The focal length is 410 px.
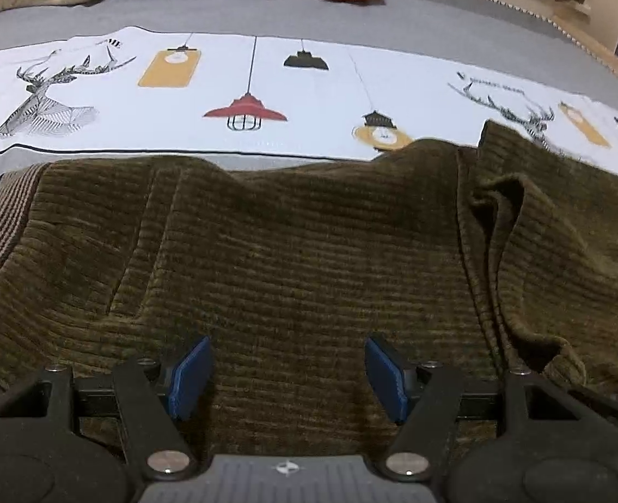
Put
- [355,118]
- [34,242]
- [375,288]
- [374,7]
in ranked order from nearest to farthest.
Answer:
[34,242], [375,288], [355,118], [374,7]

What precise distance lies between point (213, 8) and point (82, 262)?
61.1 centimetres

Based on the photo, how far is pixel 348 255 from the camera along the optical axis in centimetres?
24.6

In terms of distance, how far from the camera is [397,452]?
65mm

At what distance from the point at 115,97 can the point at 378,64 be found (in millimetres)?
344

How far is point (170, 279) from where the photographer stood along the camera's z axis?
0.204 m

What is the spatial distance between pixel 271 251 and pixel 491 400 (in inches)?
6.61

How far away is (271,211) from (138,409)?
0.601 ft

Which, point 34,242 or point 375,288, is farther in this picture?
point 375,288

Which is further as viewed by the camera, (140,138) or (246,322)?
(140,138)

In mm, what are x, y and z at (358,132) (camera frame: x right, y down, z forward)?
(48, -116, 382)

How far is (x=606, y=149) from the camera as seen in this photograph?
475mm

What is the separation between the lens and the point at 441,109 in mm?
446

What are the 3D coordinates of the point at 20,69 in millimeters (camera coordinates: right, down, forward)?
(-395, -253, 413)

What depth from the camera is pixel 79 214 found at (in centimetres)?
20.5

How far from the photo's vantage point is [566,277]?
0.224 meters

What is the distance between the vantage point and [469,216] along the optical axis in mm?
271

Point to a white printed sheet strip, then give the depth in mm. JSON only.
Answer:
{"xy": [247, 89], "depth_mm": 411}
